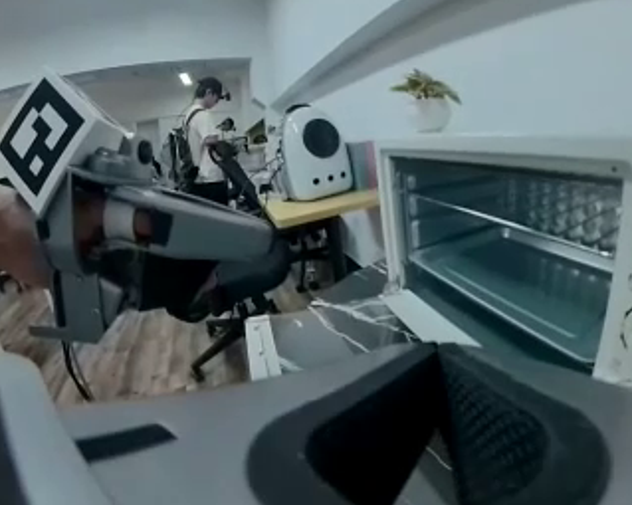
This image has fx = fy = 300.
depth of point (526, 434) 0.06 m
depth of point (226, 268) 1.43 m
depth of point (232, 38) 3.43 m
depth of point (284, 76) 2.59 m
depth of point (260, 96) 3.76 m
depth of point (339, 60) 1.66 m
